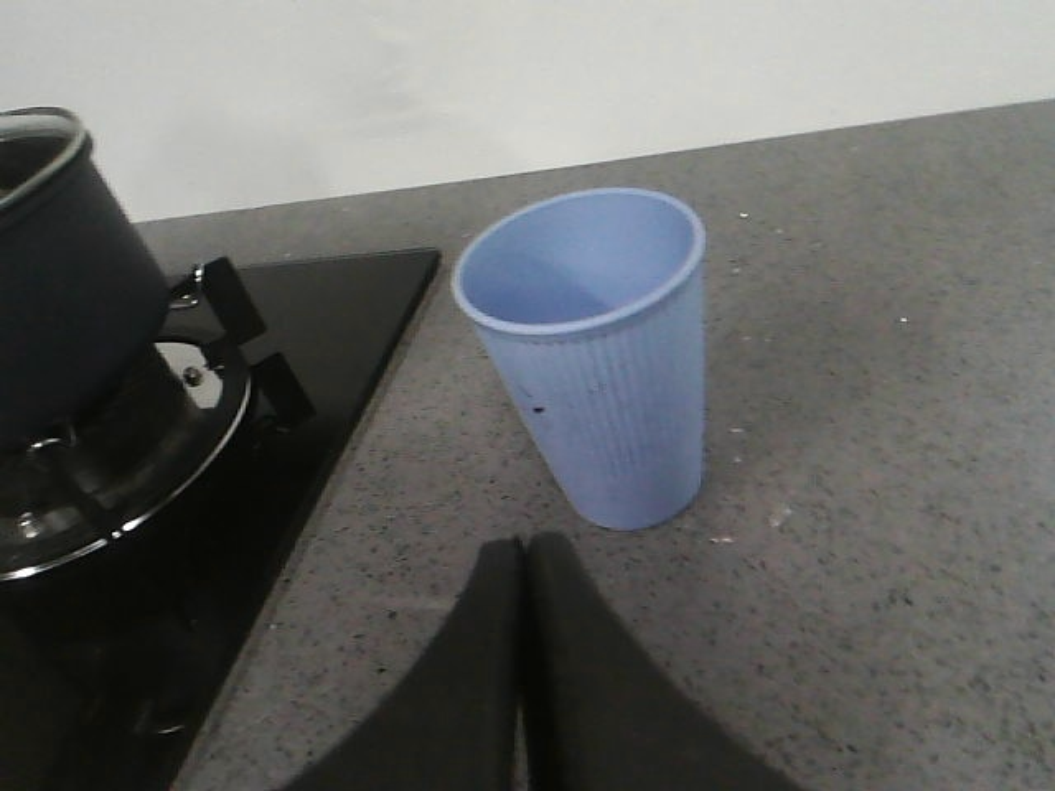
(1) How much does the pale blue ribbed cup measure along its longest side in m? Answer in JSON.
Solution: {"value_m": 0.117}
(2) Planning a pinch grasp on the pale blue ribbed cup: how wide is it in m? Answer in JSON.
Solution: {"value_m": 0.070}
